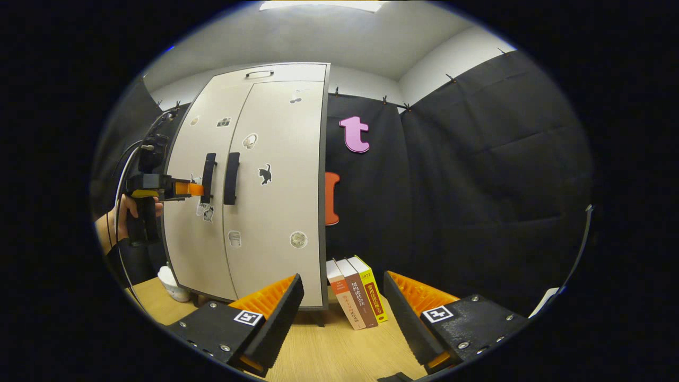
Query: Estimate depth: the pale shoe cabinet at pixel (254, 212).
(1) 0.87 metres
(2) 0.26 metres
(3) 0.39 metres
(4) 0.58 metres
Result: (3) 0.39 metres
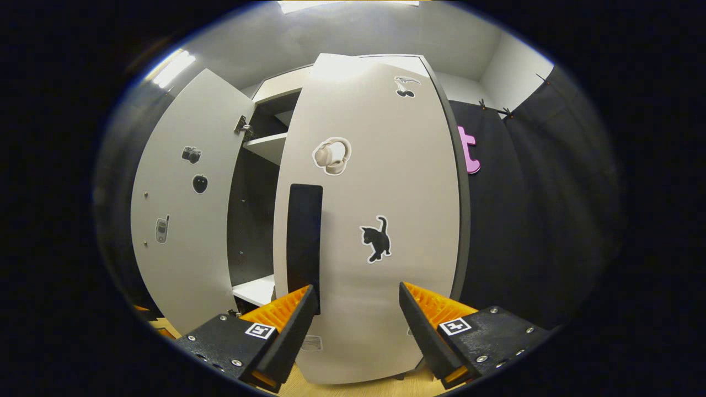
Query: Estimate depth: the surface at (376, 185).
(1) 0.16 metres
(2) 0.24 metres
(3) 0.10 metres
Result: (2) 0.24 metres
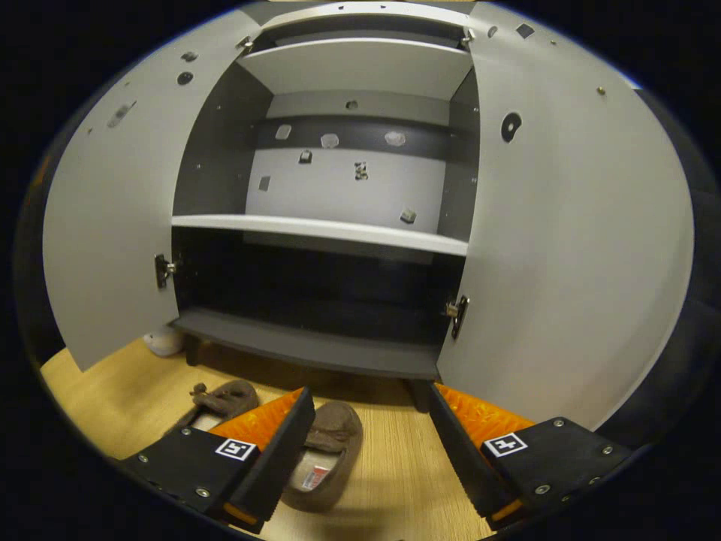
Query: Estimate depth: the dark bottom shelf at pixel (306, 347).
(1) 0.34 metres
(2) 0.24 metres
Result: (1) 0.34 metres
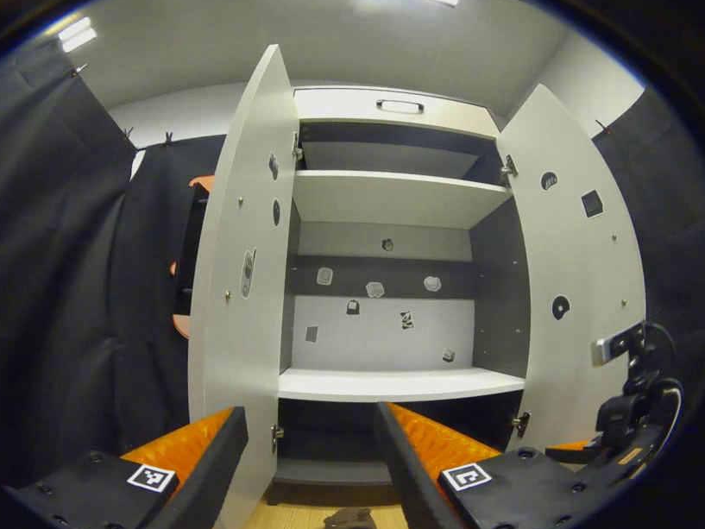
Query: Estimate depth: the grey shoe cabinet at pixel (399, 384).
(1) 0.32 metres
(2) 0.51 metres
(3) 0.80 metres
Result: (2) 0.51 metres
